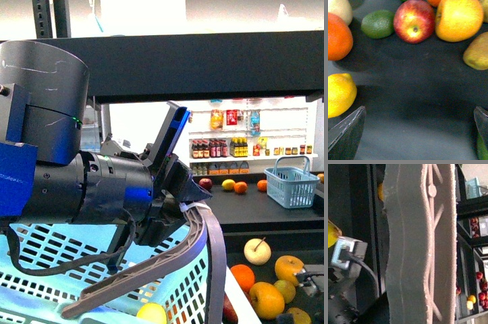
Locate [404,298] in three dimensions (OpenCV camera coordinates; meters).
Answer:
(-0.001, 0.012, 0.066)

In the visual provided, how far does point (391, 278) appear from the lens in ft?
0.22

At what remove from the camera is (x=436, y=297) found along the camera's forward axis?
0.07m

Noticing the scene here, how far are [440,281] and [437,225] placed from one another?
0.043ft

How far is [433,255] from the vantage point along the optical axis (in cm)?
6.8

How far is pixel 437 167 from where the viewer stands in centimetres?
7.1

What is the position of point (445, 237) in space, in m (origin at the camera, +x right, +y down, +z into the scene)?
(0.009, -0.001, 0.071)

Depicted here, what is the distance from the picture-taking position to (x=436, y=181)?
71mm

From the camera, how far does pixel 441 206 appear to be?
7.1 centimetres

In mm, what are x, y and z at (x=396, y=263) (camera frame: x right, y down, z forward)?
(-3, 5, 68)

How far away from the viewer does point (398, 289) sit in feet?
0.22

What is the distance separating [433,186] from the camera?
0.229 feet

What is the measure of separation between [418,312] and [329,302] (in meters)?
0.34

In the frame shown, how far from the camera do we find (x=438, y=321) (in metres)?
0.07
